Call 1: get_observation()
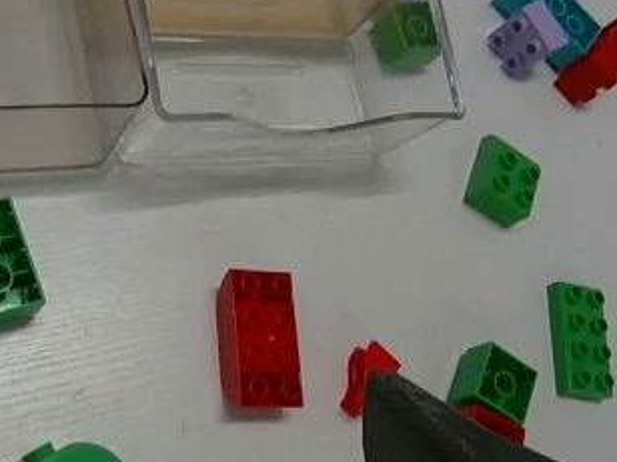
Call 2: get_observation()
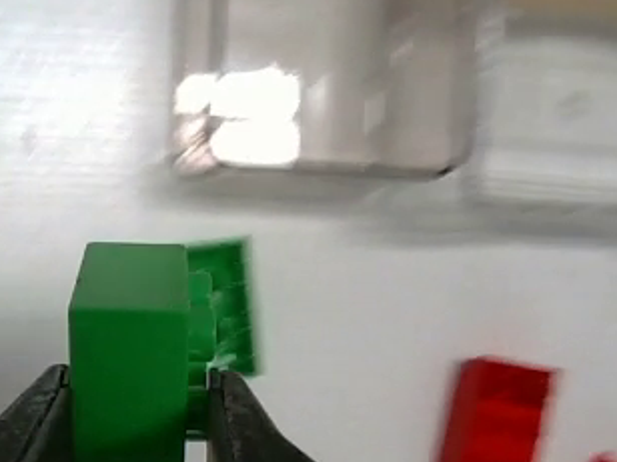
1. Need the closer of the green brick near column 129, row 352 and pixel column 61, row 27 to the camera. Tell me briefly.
Going with the green brick near column 129, row 352.
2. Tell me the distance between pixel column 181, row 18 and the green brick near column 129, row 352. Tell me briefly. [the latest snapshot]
Close to 0.180 m.
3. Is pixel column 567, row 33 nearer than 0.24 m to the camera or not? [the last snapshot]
no
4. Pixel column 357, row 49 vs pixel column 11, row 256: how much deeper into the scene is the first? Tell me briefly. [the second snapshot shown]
Approximately 0.044 m.
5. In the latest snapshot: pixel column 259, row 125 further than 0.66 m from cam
no
